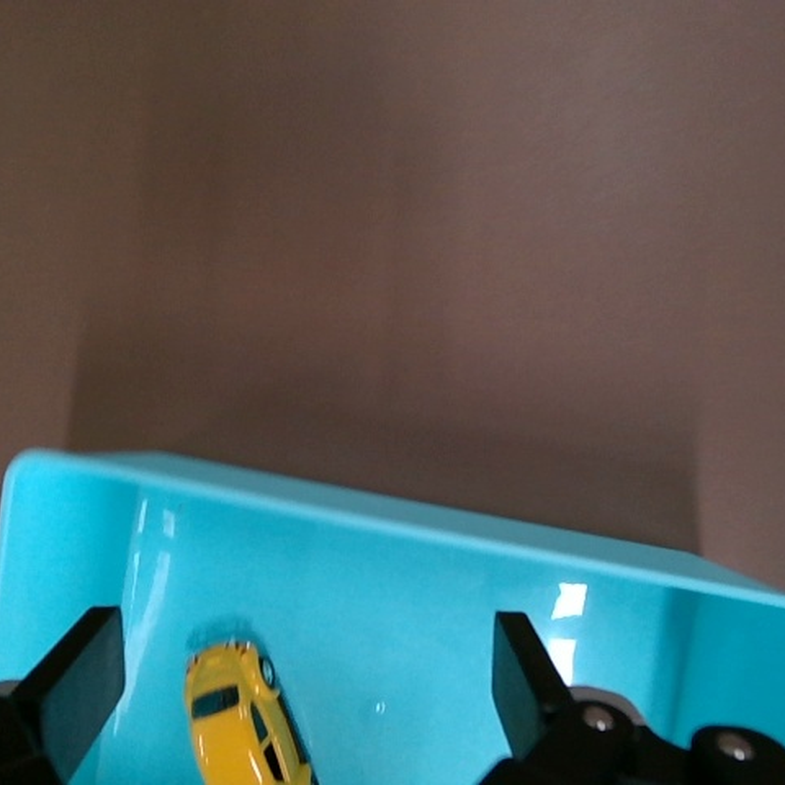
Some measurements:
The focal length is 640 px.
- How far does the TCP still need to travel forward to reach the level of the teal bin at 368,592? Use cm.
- roughly 16 cm
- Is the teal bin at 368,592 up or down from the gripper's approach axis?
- down
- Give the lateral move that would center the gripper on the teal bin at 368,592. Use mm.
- 19 mm to the right
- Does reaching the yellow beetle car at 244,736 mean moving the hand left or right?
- left
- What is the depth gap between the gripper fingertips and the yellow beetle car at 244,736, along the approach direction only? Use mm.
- roughly 132 mm
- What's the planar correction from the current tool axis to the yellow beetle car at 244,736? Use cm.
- 4 cm to the left / 12 cm down
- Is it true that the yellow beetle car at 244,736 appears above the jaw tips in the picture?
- no
